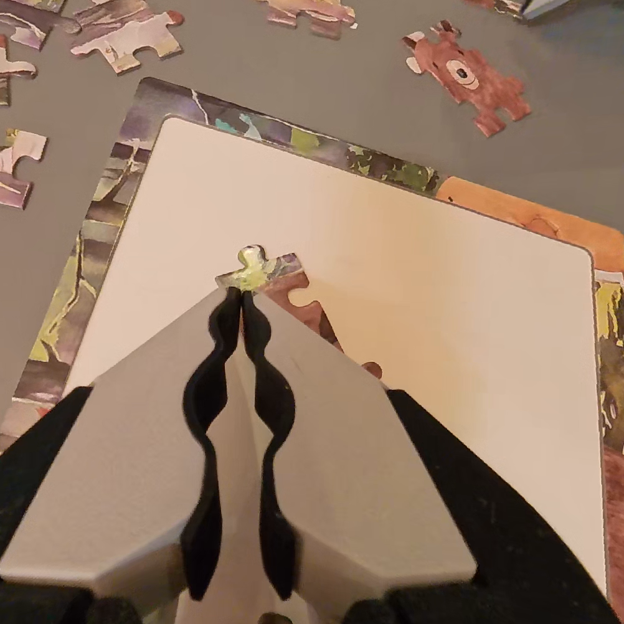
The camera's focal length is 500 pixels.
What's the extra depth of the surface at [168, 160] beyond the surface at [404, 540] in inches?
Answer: 4.6
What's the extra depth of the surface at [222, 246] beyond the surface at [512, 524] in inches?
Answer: 4.2
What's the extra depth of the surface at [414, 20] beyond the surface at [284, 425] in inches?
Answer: 6.4
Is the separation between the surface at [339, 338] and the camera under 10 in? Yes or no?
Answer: Yes.
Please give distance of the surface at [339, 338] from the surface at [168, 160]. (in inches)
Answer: 3.6
